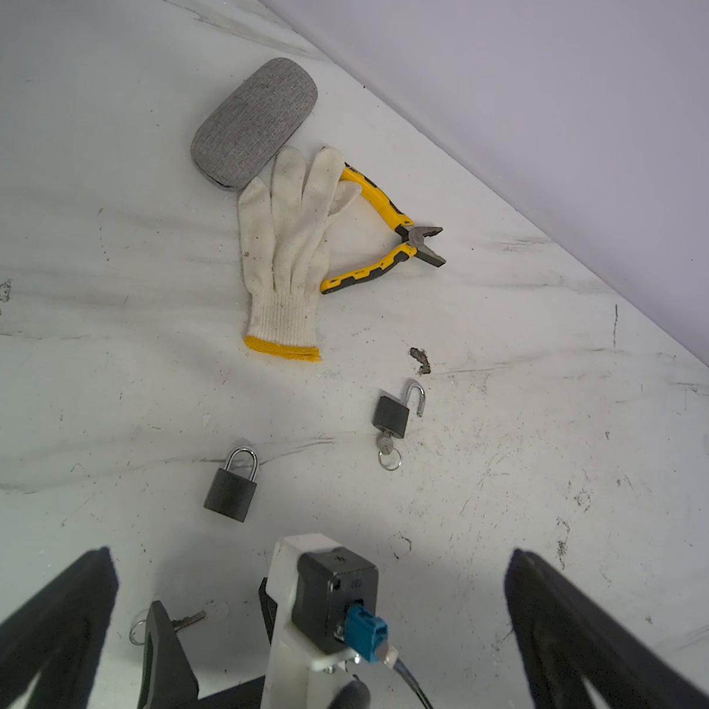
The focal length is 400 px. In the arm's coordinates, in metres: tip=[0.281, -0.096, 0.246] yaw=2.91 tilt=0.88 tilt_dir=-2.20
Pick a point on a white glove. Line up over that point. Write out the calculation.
White glove: pixel (285, 258)
Going straight down, the gripper lands at: (177, 521)
Gap right in the image ≈ 0.070 m
Gap up in the image ≈ 0.207 m
Image right, in the arm's axes = (cos(yaw), sin(yaw)) = (cos(2.91), sin(2.91)) = (-0.973, 0.230)
Image up, in the arm's axes = (-sin(yaw), cos(yaw)) = (-0.230, -0.973)
Move = gap right × image right + gap up × image up = 0.070 × (-0.973, 0.230) + 0.207 × (-0.230, -0.973) = (-0.116, -0.185) m
Target = tip + move = (0.281, -0.096) + (-0.116, -0.185) = (0.165, -0.281) m
Length of the move = √((-0.116)² + (-0.185)²) = 0.218 m
Lined up before the move (within 0.02 m)? 0.218 ≥ 0.02, so no
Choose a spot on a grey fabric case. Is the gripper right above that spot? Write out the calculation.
Grey fabric case: pixel (255, 122)
Going straight down, the gripper lands at: (177, 521)
Gap right in the image ≈ 0.031 m
Gap up in the image ≈ 0.313 m
Image right, in the arm's axes = (cos(yaw), sin(yaw)) = (cos(2.91), sin(2.91)) = (-0.973, 0.230)
Image up, in the arm's axes = (-sin(yaw), cos(yaw)) = (-0.230, -0.973)
Move = gap right × image right + gap up × image up = 0.031 × (-0.973, 0.230) + 0.313 × (-0.230, -0.973) = (-0.102, -0.297) m
Target = tip + move = (0.281, -0.096) + (-0.102, -0.297) = (0.179, -0.393) m
Length of the move = √((-0.102)² + (-0.297)²) = 0.314 m
Lined up (within 0.02 m)? 0.314 ≥ 0.02, so no
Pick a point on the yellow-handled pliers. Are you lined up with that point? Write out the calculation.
Yellow-handled pliers: pixel (403, 252)
Going straight down, the gripper lands at: (177, 521)
Gap right in the image ≈ 0.203 m
Gap up in the image ≈ 0.243 m
Image right, in the arm's axes = (cos(yaw), sin(yaw)) = (cos(2.91), sin(2.91)) = (-0.973, 0.230)
Image up, in the arm's axes = (-sin(yaw), cos(yaw)) = (-0.230, -0.973)
Move = gap right × image right + gap up × image up = 0.203 × (-0.973, 0.230) + 0.243 × (-0.230, -0.973) = (-0.253, -0.190) m
Target = tip + move = (0.281, -0.096) + (-0.253, -0.190) = (0.028, -0.286) m
Length of the move = √((-0.253)² + (-0.190)²) = 0.316 m
Lined up (within 0.02 m)? 0.316 ≥ 0.02, so no
